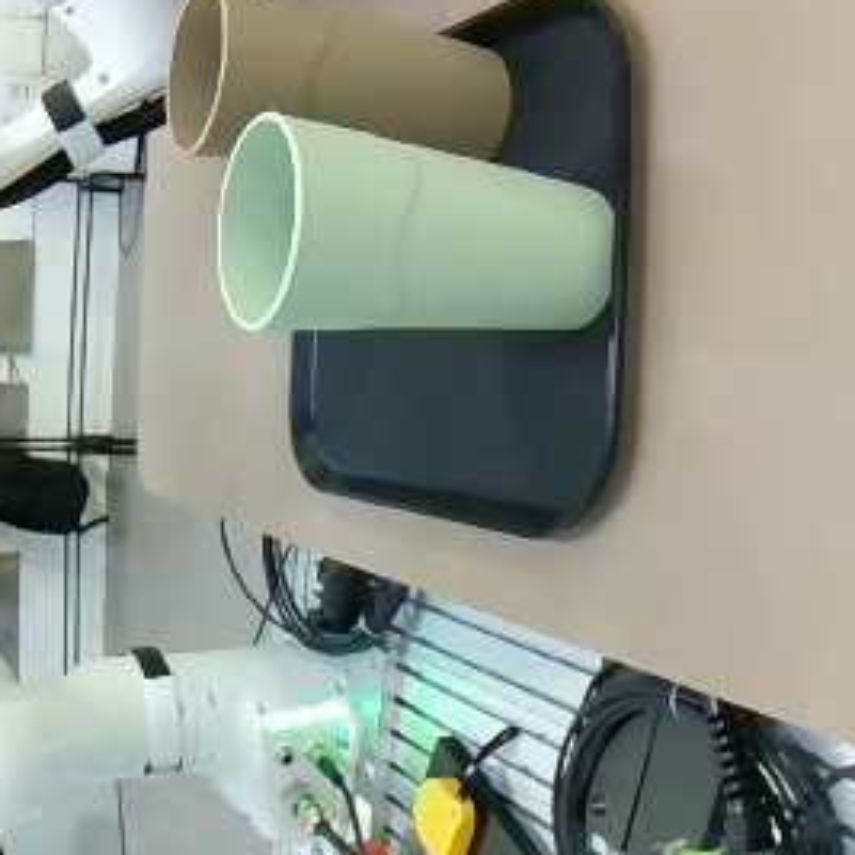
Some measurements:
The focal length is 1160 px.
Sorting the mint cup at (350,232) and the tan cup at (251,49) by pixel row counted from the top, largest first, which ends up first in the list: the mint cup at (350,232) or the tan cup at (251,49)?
The mint cup.
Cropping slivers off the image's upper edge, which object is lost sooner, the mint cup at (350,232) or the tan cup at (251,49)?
The tan cup.
